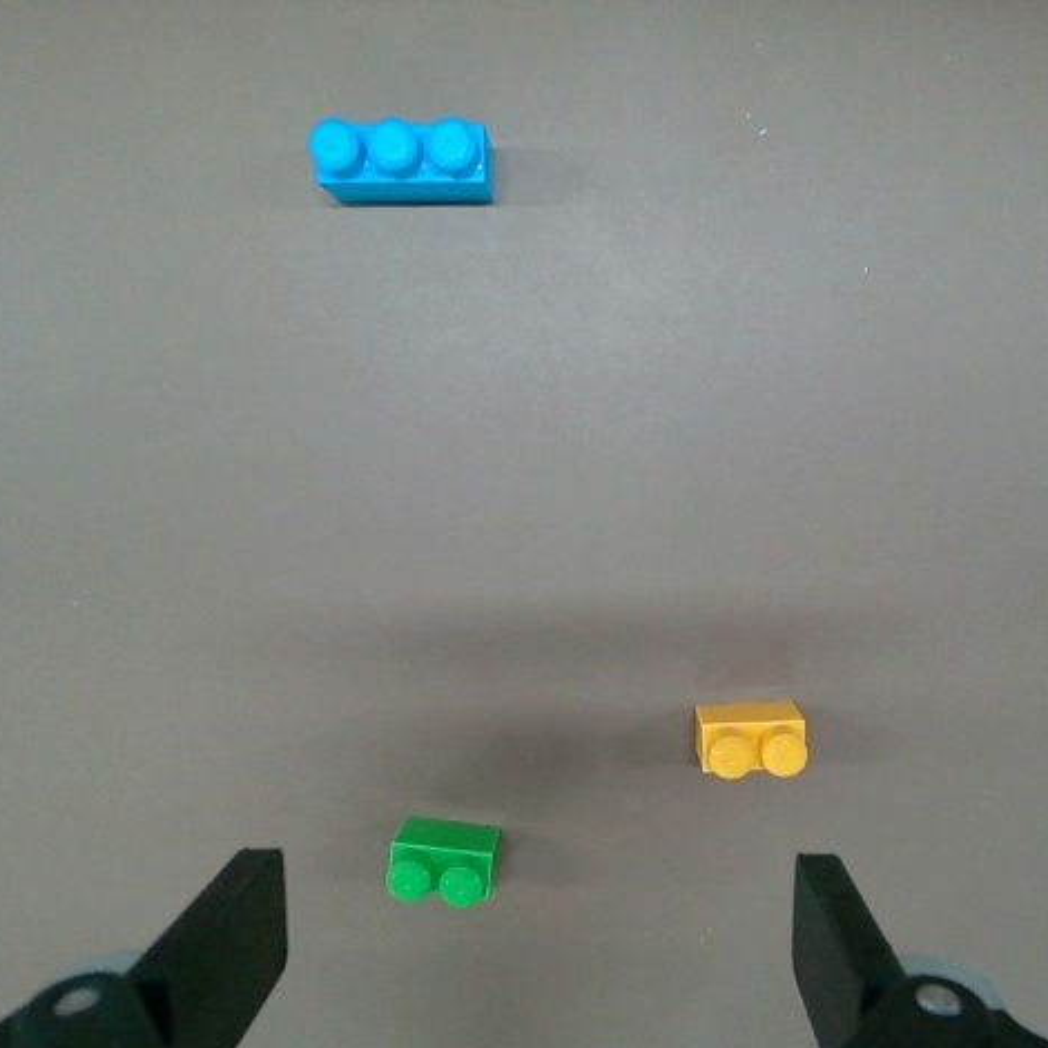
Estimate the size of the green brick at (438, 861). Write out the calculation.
True size ≈ 6.1 cm
Opposite edges: (392, 855), (491, 868)
Size in pixels = √((491 − 392)² + (868 − 855)²) = 100 px
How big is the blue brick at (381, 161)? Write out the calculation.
True size ≈ 9.7 cm
Opposite edges: (313, 161), (491, 161)
Size in pixels = 491 − 313 = 178 px
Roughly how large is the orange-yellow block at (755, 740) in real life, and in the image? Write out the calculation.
True size ≈ 6.4 cm
Opposite edges: (696, 740), (806, 740)
Size in pixels = 806 − 696 = 110 px
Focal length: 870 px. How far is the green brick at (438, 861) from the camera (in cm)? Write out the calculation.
Depth = focal length × true size / size in pixels = 870 × 6.1 / 100 = 53.1 cm
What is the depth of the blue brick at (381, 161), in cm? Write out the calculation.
Depth = focal length × true size / size in pixels = 870 × 9.7 / 178 = 47.4 cm
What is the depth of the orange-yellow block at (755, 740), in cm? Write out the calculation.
Depth = focal length × true size / size in pixels = 870 × 6.4 / 110 = 50.6 cm
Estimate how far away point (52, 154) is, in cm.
51.0
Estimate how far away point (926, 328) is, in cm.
52.0
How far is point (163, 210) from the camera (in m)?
0.51
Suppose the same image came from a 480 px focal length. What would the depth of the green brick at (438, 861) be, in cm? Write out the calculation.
Depth = focal length × true size / size in pixels = 480 × 6.1 / 100 = 29.3 cm
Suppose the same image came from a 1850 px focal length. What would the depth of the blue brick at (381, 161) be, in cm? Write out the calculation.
Depth = focal length × true size / size in pixels = 1850 × 9.7 / 178 = 100.8 cm
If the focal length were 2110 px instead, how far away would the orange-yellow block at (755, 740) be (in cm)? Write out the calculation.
Depth = focal length × true size / size in pixels = 2110 × 6.4 / 110 = 122.8 cm
